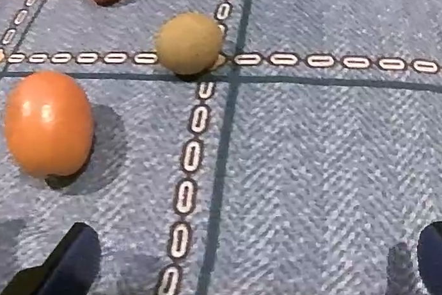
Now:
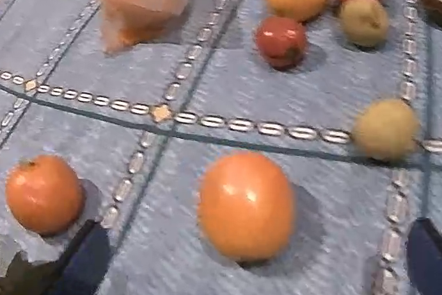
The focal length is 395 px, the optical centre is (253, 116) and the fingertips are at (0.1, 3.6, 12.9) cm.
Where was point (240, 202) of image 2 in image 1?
[36, 122]
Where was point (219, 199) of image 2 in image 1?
[19, 121]
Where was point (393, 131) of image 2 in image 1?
[190, 43]
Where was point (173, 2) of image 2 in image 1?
out of view
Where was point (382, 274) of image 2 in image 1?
[182, 186]
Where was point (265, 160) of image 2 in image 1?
[67, 82]
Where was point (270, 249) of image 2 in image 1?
[66, 164]
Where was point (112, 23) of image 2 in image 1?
out of view
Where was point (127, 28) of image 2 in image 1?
out of view
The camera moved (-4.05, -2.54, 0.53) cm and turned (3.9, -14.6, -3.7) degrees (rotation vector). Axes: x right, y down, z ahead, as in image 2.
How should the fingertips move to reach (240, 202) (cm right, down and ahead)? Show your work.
Same point in image 1: (36, 122)
Lens distortion: too large to triangulate
Estimated depth ≈ 13.4 cm
Right of the camera = (x - centre x) × depth / focal length = (240 - 253) × 13.4 / 395 = -0.4 cm
Down from the camera = (y - centre y) × depth / focal length = (202 - 116) × 13.4 / 395 = 2.9 cm
Offset = (right, down, depth) - fingertips = (-0.4, 2.9, 13.4) - (0.1, 3.6, 12.9) = (-0.5, -0.7, 0.5) cm
Between the fingers? maybe
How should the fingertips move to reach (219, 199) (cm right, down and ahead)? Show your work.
Same point in image 1: (19, 121)
Lens distortion: too large to triangulate
Estimated depth ≈ 13.8 cm
Right of the camera = (x - centre x) × depth / focal length = (219 - 253) × 13.8 / 395 = -1.2 cm
Down from the camera = (y - centre y) × depth / focal length = (199 - 116) × 13.8 / 395 = 2.9 cm
Offset = (right, down, depth) - fingertips = (-1.2, 2.9, 13.8) - (0.1, 3.6, 12.9) = (-1.3, -0.7, 0.9) cm
Between the fingers? maybe
